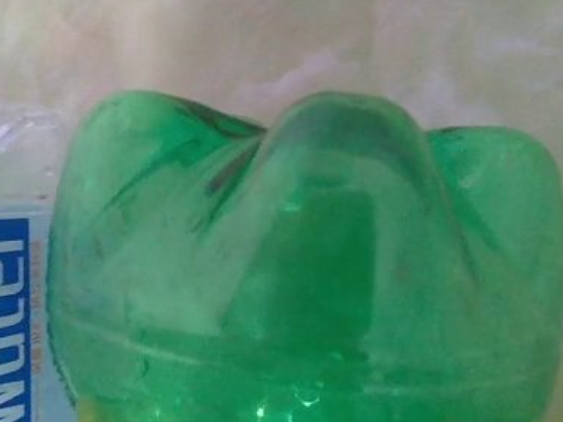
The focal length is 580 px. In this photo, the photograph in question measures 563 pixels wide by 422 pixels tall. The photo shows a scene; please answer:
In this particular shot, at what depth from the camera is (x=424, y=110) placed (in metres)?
0.10

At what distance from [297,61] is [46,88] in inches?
2.68

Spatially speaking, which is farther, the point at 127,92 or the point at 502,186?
the point at 127,92

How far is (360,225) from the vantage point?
82 mm

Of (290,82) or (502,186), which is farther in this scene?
(290,82)

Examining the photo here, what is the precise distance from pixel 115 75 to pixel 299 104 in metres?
0.05

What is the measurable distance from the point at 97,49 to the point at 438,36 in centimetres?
7.7

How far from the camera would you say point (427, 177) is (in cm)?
9.0

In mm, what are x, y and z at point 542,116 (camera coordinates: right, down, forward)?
(40, -14, 91)

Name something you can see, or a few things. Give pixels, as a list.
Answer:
- small green bottle (305,357)

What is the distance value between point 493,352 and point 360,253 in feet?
0.08

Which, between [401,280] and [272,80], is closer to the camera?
[401,280]

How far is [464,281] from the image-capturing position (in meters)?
0.09

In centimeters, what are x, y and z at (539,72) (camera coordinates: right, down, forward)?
(4.0, -2.1, 9.1)

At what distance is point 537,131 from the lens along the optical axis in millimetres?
92

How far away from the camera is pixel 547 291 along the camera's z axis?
3.50 inches

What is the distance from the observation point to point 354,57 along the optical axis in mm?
105

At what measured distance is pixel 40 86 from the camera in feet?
0.46
